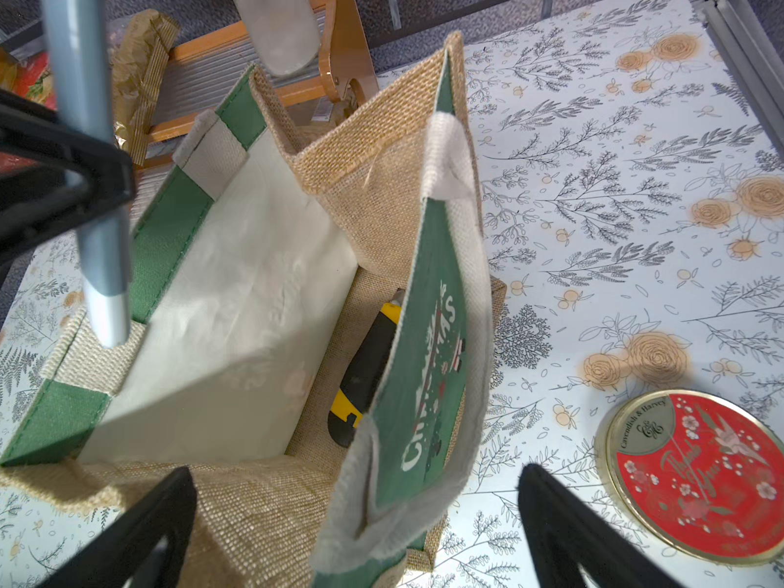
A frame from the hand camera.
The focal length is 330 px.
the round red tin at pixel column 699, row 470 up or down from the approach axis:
down
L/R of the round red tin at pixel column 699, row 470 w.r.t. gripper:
right
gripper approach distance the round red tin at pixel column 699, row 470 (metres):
0.088
